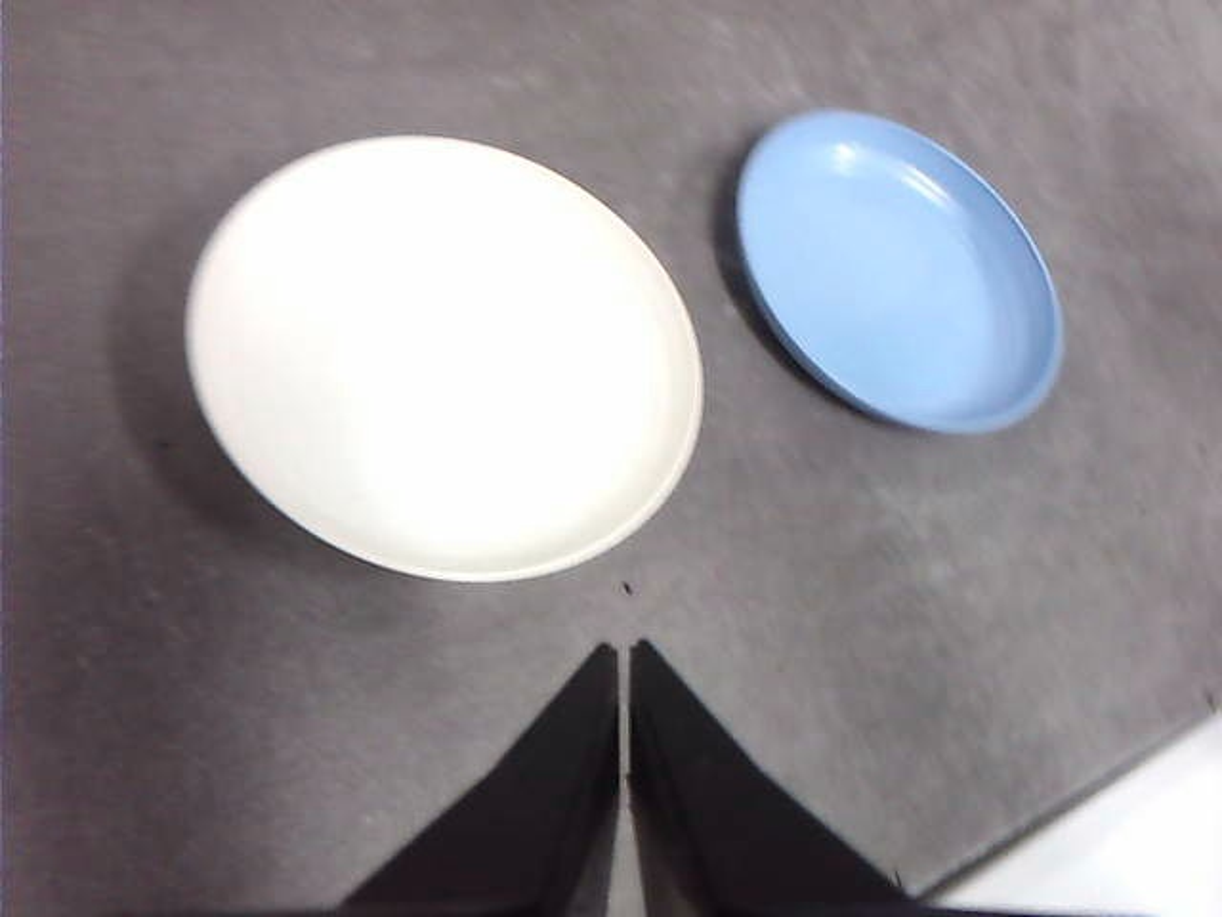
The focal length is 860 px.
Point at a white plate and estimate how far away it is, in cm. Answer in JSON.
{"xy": [442, 356], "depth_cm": 36.7}
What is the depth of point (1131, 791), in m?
0.408
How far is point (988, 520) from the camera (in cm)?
44.5
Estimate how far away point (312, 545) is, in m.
0.320
